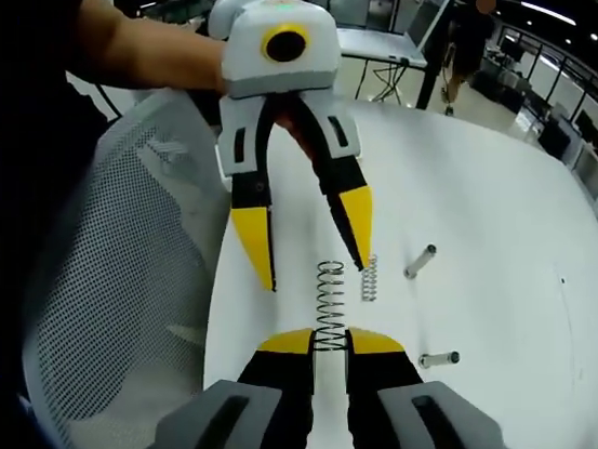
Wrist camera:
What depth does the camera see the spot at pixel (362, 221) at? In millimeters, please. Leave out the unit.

133

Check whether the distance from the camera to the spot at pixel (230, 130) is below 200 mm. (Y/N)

Y

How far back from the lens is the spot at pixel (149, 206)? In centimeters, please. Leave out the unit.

21.3

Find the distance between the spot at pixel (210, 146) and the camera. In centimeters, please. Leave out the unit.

29.6

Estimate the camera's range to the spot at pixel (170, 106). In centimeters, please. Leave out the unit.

22.0

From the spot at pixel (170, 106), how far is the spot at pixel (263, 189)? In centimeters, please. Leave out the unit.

20.4

